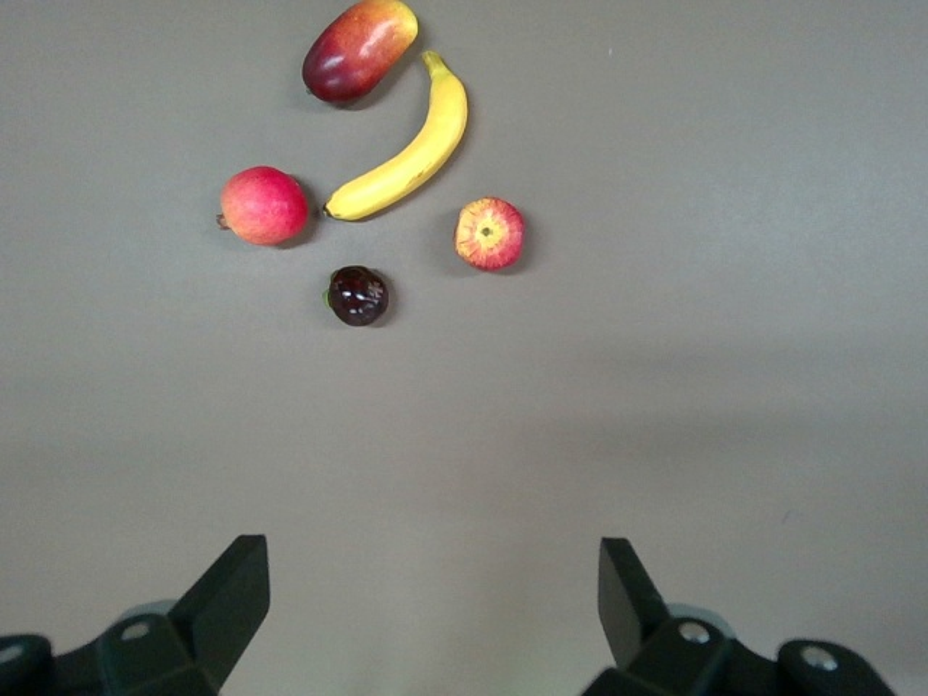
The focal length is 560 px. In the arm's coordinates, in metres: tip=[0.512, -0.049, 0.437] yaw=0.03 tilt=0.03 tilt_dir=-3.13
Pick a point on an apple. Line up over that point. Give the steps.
Apple: at (490, 225)
Spot straight below the gripper: (473, 376)
Gap right in the picture ≈ 0.021 m
Gap up in the picture ≈ 0.149 m
Picture right, in the arm's axes = (cos(yaw), sin(yaw)) = (cos(0.03), sin(0.03)) = (1.000, 0.030)
Picture up, in the arm's axes = (-sin(yaw), cos(yaw)) = (-0.030, 1.000)
Move = gap right × picture right + gap up × picture up = 0.021 × (1.000, 0.030) + 0.149 × (-0.030, 1.000) = (0.017, 0.150) m
Goal = tip + move = (0.512, -0.049) + (0.017, 0.150) = (0.529, 0.101) m
Length of the move = √(0.017² + 0.150²) = 0.151 m
Lined up before moving (within 0.02 m)? 0.151 ≥ 0.02, so no
